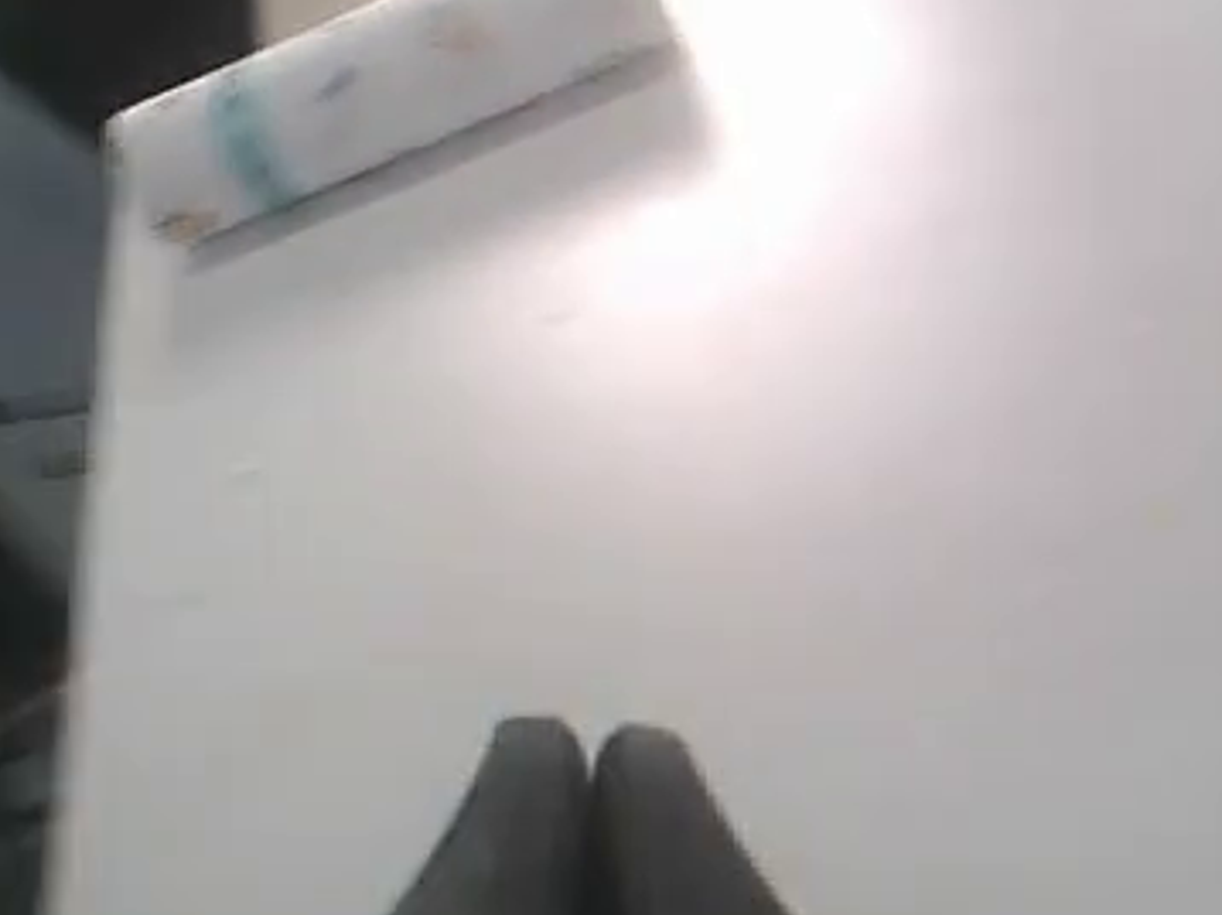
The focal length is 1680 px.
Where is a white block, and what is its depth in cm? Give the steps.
Location: (421, 80)
Endpoints: (367, 8), (427, 150)
Size in pixels = √((427 - 367)² + (150 - 8)²) = 154 px
True size ≈ 6.7 cm
Depth = focal length · true size / size in pixels = 1680 · 6.7 / 154 = 73.1 cm
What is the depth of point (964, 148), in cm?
61.9
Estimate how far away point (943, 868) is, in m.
0.41
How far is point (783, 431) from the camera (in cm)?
54.8
